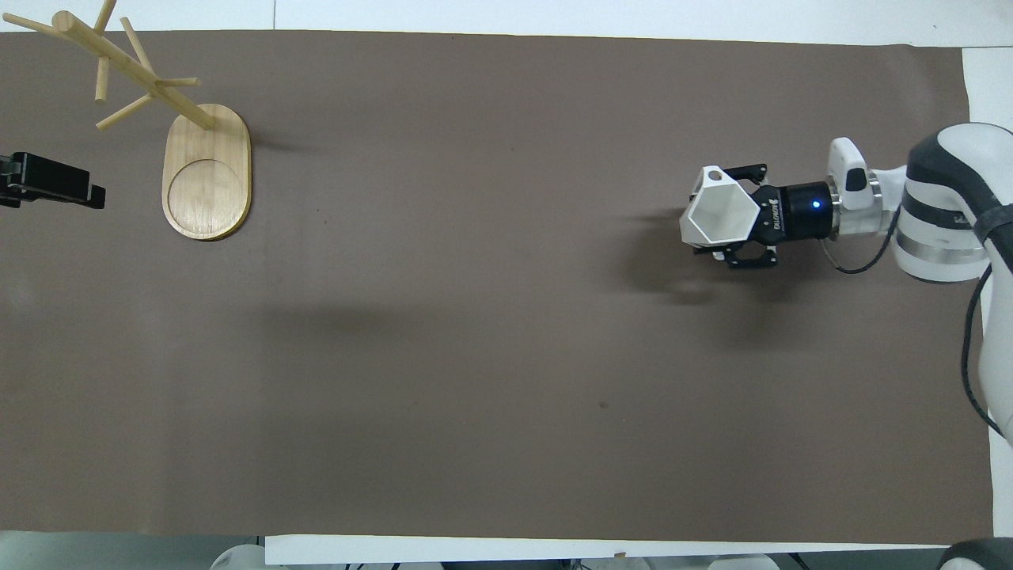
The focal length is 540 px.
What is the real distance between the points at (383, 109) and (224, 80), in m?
0.265
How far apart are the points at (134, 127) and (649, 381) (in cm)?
92.3
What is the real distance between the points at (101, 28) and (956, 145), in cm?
92.4
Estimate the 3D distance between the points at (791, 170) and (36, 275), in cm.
121.6
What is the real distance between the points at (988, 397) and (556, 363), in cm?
50.8
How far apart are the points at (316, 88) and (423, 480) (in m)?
0.647
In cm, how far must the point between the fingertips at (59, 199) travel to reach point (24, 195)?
7.8
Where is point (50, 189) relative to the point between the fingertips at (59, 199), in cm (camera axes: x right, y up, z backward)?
6.2, -0.6, 8.5
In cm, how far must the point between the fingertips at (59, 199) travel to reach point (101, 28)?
22.7
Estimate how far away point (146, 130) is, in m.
0.877
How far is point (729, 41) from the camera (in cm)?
88.7
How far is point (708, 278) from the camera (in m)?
0.853
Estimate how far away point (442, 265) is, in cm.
85.3
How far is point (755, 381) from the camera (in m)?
0.841
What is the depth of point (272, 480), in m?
0.815
